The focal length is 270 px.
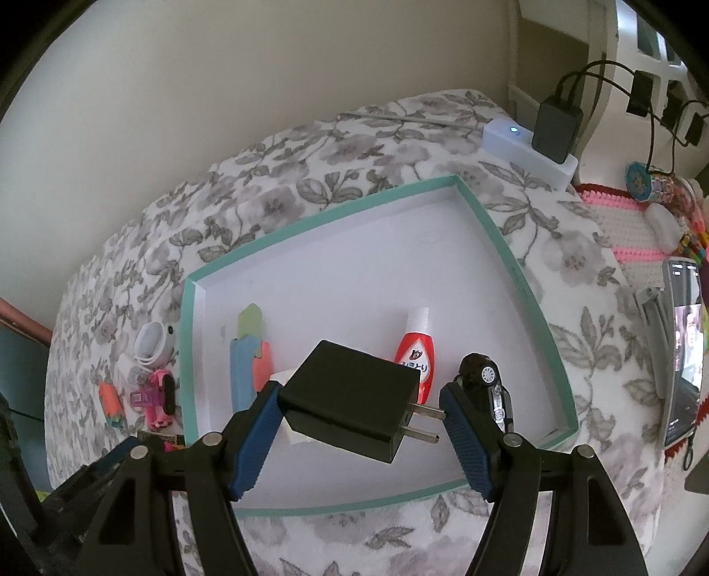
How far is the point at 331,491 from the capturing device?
17.0cm

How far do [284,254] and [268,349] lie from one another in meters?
0.097

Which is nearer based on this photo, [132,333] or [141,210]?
[132,333]

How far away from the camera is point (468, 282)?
205 millimetres

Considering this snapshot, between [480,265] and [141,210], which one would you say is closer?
[480,265]

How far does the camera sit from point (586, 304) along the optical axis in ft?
0.570

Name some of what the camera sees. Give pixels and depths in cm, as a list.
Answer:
- black charger (350, 406): 10.1 cm
- red-and-white bottle (419, 359): 17.2 cm
- teal-rimmed tray (496, 238): 18.9 cm
- small black toy car (485, 381): 14.6 cm

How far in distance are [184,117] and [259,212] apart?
30.4cm

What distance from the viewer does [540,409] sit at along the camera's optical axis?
0.156 m

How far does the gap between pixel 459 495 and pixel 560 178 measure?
0.314m

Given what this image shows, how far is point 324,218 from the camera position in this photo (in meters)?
0.236

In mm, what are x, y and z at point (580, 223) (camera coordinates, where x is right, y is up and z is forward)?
(226, 91, 200)

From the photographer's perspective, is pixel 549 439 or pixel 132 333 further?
pixel 132 333

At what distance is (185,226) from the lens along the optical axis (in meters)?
0.340

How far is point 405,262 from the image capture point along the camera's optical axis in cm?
22.4

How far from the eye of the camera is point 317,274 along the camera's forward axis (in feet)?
0.788

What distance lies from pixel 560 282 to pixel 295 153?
0.361 meters

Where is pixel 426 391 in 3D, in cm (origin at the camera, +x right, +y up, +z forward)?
(4.4, -5.1, 16.8)
